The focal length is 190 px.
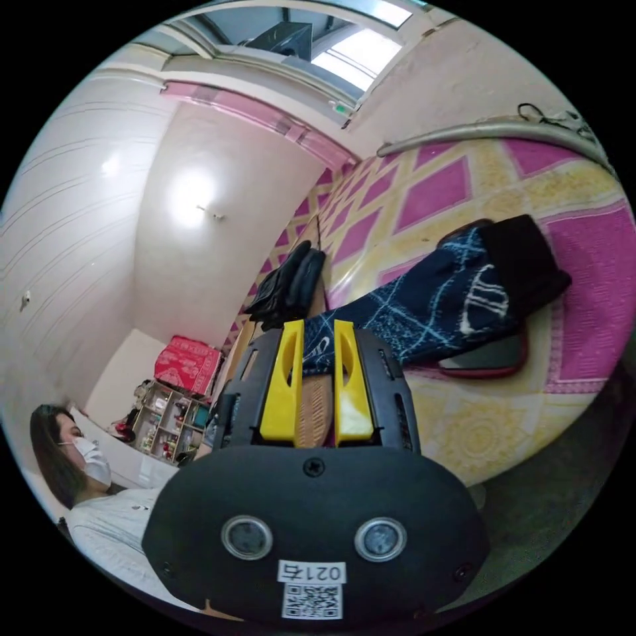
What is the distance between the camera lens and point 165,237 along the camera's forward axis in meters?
1.741

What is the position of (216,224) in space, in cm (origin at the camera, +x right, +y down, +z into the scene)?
(-113.4, -108.2, 172.6)

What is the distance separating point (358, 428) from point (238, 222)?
2.177 m

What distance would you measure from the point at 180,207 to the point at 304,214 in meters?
1.466

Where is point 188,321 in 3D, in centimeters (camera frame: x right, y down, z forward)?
(-214.5, -2.3, 263.3)

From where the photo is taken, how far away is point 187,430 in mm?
2189

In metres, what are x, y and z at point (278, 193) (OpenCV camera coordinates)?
(-0.399, -1.256, 1.548)

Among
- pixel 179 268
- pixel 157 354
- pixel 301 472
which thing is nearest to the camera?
pixel 301 472

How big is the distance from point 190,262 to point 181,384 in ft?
5.994

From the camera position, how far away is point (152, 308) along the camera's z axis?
95.80 inches

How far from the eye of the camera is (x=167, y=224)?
5.396ft

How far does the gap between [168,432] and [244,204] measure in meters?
3.255

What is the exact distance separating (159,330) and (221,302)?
1.737m

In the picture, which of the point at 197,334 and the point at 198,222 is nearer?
the point at 198,222

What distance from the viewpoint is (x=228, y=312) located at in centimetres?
250.4

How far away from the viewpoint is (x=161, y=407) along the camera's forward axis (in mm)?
2134

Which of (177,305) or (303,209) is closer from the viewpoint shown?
(303,209)

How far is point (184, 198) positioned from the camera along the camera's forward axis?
148.2 cm

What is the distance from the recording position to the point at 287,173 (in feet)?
4.667

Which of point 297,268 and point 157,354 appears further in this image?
point 157,354

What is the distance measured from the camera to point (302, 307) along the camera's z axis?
618 millimetres

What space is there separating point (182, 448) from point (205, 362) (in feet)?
4.736

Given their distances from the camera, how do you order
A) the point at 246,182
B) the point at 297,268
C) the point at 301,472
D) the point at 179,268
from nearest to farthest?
the point at 301,472 → the point at 297,268 → the point at 246,182 → the point at 179,268
